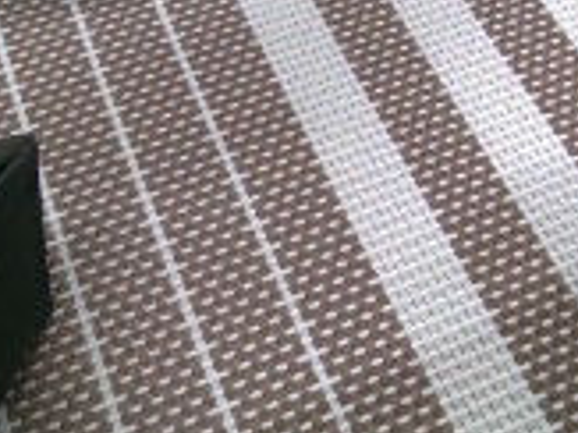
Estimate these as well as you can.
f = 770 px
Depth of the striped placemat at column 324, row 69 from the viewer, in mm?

about 117 mm

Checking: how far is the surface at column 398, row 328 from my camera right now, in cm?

about 10.2 cm

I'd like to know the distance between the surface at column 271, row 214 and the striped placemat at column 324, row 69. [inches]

about 1.0 in

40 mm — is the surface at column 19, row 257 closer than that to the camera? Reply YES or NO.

NO

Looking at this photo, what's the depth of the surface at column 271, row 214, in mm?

about 108 mm

